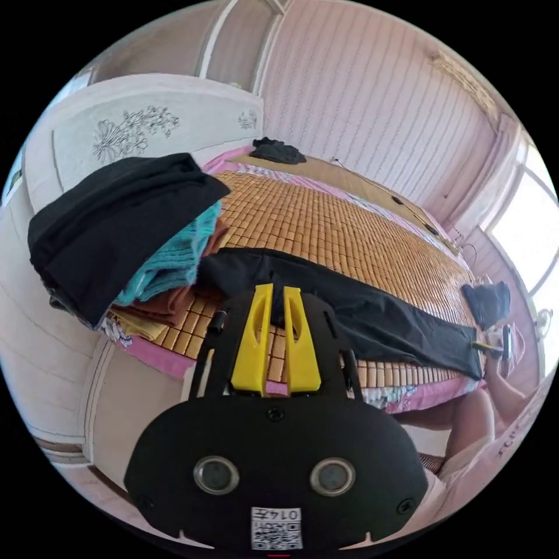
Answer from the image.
Say whether the surface at (336, 180) is located less than 2100 mm from the camera that shot this. Write 1 for yes and 0 for no. 1
Please tell me whether the surface at (338, 181) or the surface at (339, 275) is farther from the camera. The surface at (338, 181)
Tell me how far into the scene the surface at (179, 185) sits, measured from the camera. About 184 mm
Could you estimate how far the surface at (283, 217) is from the camera? About 545 mm
Which sits in front relative to the camera, the surface at (388, 324) or the surface at (398, 190)? The surface at (388, 324)
How far off is the surface at (338, 181) from the surface at (339, 275)? About 1006 mm
